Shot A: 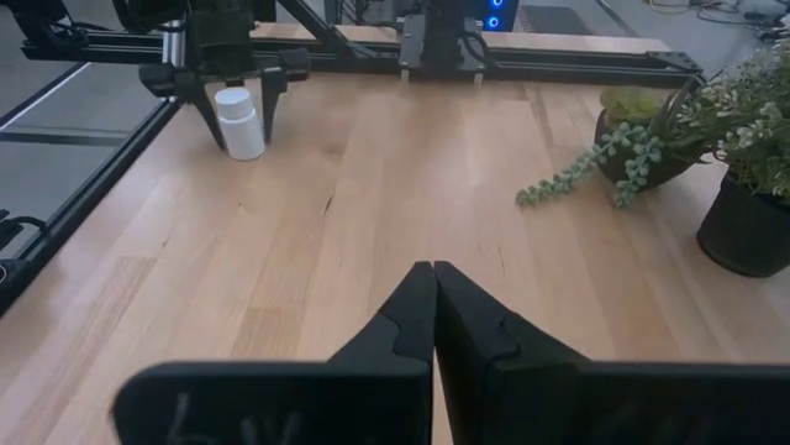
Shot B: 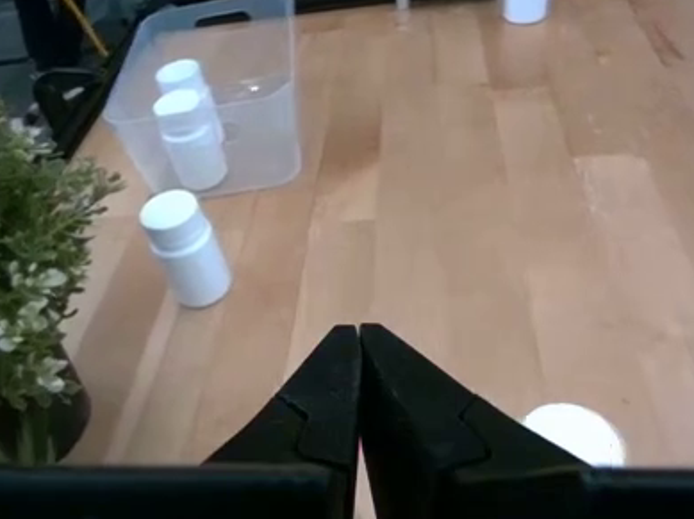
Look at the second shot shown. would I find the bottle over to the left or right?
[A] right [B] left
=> [B]
